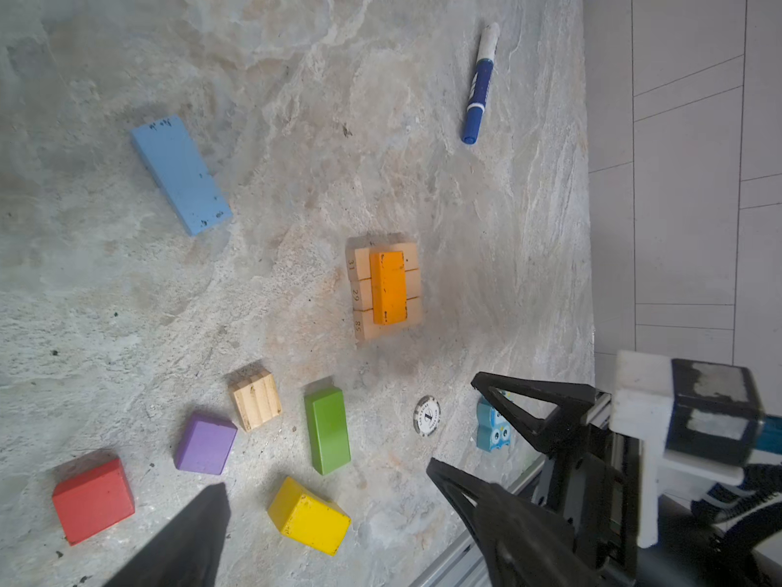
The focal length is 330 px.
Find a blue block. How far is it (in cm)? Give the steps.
Position in the image: (162, 141)
Edge pixels: (159, 186), (203, 161)
Size in pixels = sqrt((203 - 159)**2 + (186 - 161)**2) = 51 px
Real size ~ 3.0 cm
Depth = focal length * real size / size in pixels = 330 * 3.0 / 51 = 19.4 cm
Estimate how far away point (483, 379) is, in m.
0.267
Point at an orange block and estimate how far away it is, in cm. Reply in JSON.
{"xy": [387, 263], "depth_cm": 27.8}
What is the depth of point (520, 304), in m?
0.463
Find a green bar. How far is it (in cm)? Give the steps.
Position in the image: (325, 410)
Edge pixels: (322, 390), (333, 470)
Size in pixels = sqrt((333 - 322)**2 + (470 - 390)**2) = 81 px
Real size ~ 6.4 cm
Depth = focal length * real size / size in pixels = 330 * 6.4 / 81 = 26.1 cm
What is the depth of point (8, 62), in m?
0.165
